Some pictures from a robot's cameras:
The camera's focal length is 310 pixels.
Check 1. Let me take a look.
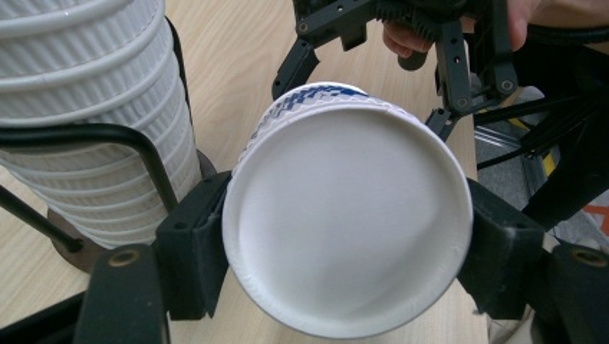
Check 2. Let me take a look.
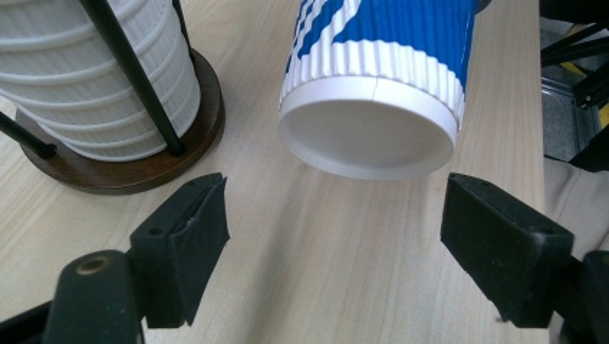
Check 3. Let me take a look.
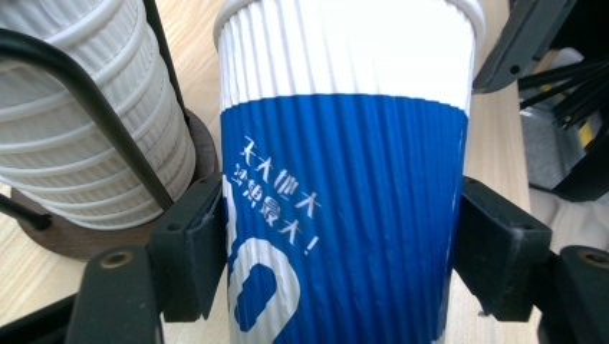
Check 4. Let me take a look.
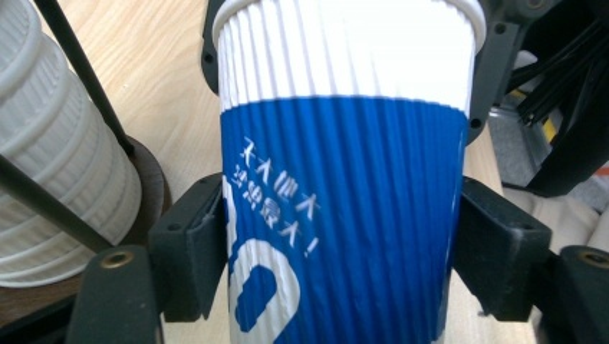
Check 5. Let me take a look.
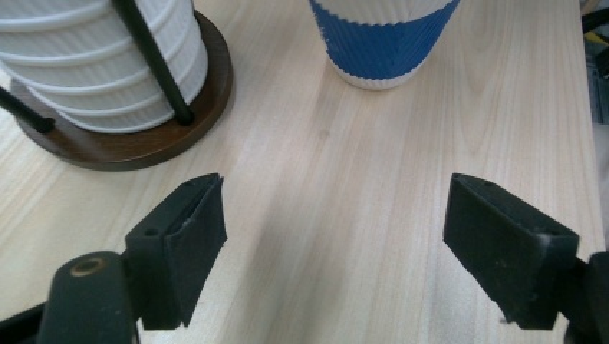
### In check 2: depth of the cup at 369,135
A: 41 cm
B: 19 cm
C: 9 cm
C: 9 cm

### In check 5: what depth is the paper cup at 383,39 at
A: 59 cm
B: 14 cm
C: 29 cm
B: 14 cm

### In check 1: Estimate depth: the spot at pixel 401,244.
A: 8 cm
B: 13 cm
A: 8 cm

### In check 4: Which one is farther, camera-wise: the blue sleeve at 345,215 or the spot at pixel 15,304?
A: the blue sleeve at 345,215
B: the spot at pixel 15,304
B: the spot at pixel 15,304

